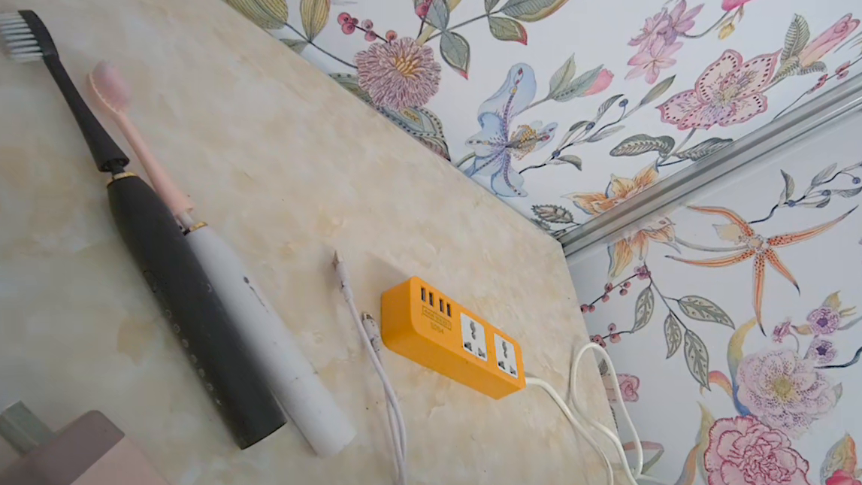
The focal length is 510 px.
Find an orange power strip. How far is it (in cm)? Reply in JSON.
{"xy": [434, 332], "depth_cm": 38.8}
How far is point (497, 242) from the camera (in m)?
0.628
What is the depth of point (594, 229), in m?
0.890
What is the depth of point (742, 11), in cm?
55.3
